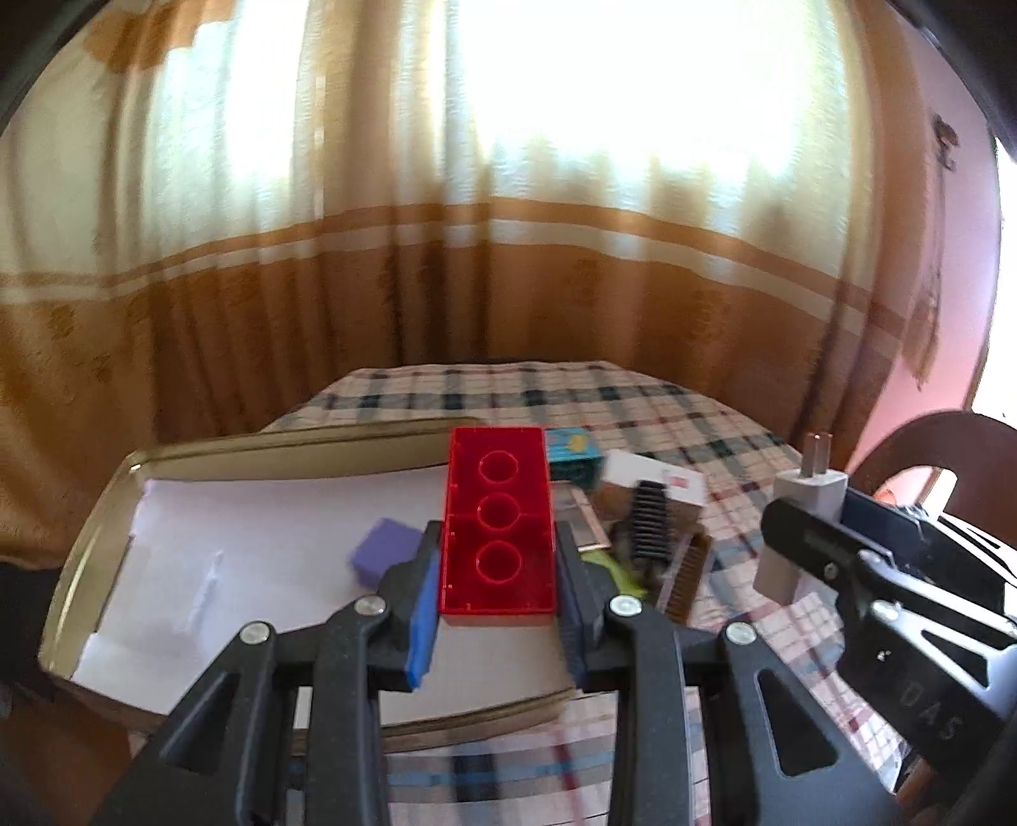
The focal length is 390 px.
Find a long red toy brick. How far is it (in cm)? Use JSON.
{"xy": [498, 514], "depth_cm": 11.4}
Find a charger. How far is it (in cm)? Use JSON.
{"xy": [813, 488], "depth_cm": 9.9}
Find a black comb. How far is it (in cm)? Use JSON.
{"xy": [648, 521], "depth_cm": 20.4}
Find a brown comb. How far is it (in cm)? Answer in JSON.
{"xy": [689, 572], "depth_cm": 20.7}
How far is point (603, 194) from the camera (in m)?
0.420
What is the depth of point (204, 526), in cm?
21.0
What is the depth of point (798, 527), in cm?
9.5
